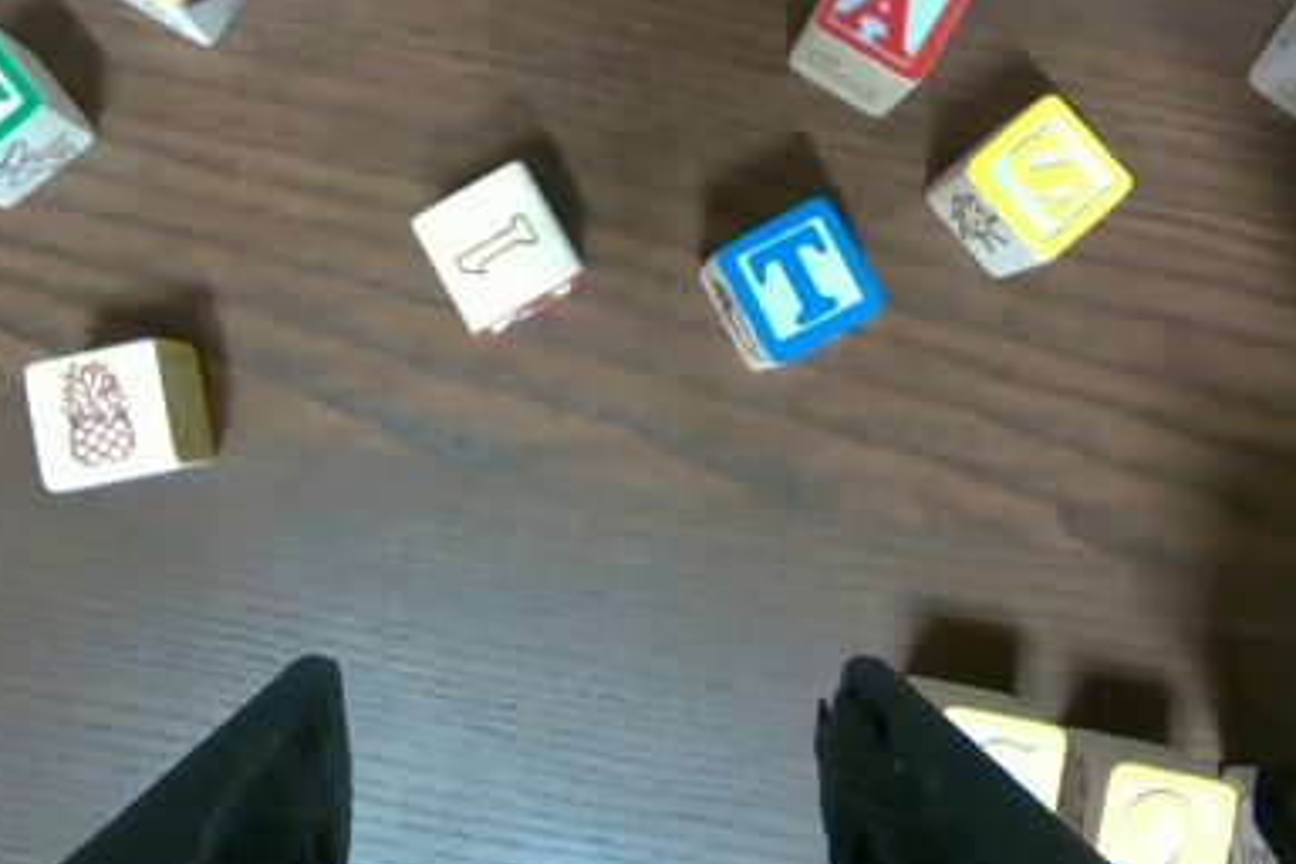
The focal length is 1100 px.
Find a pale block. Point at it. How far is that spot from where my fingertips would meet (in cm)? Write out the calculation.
Where the fingertips would meet: at (566, 724), depth ≈ 9.5 cm
Pale block: at (116, 396), depth ≈ 24.7 cm
Ahead = object depth - fingertip depth = 24.7 - 9.5 = 15.2 cm
Right of the fingertips ≈ -10.3 cm
Down from the fingertips ≈ -2.0 cm
Straight-line distance = √(ahead² + right² + down²) = √(15.2² + (-10.3)² + (-2.0)²) = 18.5 cm
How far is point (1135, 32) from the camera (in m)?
0.292
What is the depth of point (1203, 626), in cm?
28.0
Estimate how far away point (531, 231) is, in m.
0.252
